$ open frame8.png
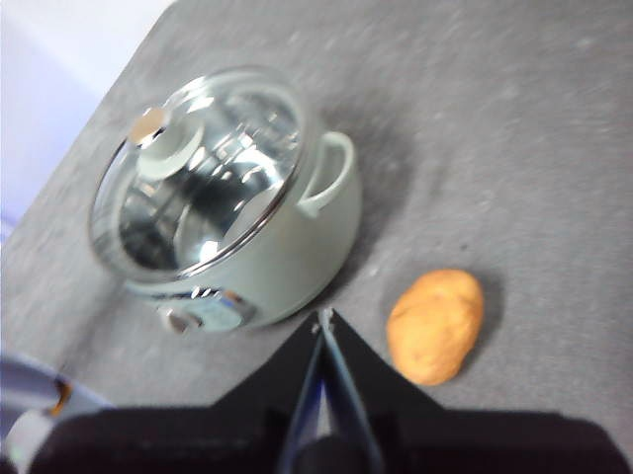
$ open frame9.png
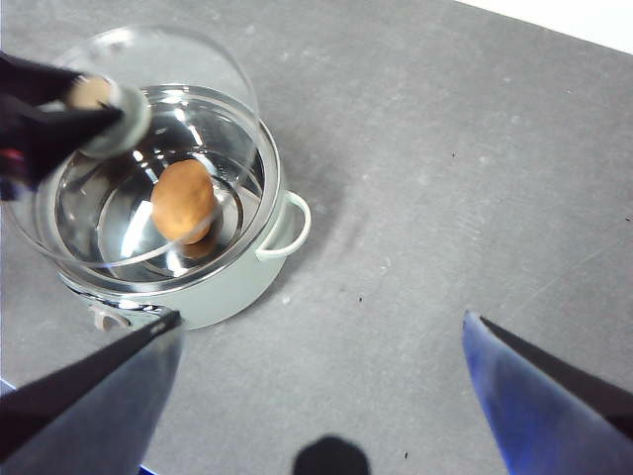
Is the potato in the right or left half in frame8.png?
right
